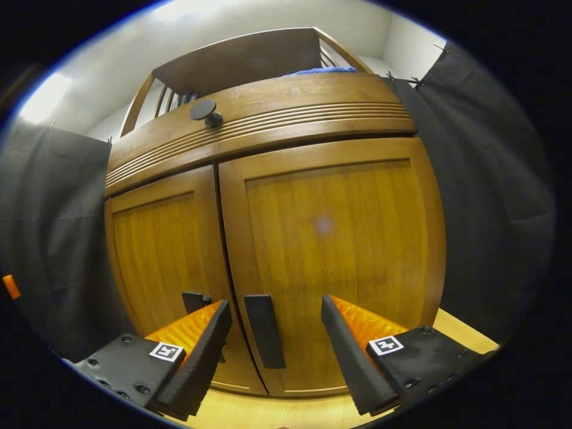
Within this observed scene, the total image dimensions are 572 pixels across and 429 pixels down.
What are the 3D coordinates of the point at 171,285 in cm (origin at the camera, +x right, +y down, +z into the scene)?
(-17.9, 12.9, 24.5)

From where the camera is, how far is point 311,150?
22.6 centimetres

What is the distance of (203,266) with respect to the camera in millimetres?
237

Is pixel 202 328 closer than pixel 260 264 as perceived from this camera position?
Yes

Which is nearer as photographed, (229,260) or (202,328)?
(202,328)

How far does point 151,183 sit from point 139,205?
50 mm

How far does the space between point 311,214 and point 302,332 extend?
18.0cm

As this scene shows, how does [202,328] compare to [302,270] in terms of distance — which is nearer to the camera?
[202,328]

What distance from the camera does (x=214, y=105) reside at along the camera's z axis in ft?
0.718

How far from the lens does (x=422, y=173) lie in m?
0.202

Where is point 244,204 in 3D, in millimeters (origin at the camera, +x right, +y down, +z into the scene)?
(-51, -14, 232)

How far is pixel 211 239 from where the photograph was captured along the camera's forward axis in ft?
0.777

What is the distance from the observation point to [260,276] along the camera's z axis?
22.4cm

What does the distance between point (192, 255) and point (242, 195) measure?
0.400 feet

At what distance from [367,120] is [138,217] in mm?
403

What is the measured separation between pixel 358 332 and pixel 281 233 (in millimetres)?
155

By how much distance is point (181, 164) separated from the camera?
9.72 inches

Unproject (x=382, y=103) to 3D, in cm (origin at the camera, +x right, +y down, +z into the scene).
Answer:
(15.5, -19.5, 22.4)

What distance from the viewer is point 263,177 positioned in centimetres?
23.2

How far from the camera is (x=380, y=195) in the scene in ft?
0.690

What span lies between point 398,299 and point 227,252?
0.777ft
